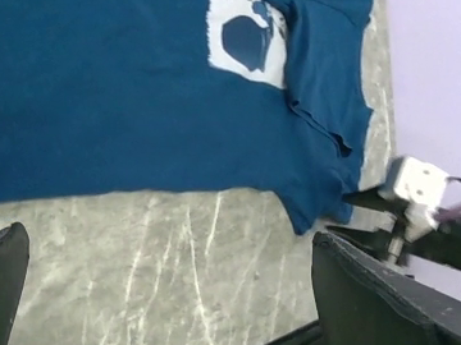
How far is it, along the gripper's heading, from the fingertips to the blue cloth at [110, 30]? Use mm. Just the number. 242
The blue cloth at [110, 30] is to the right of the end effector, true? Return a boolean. False
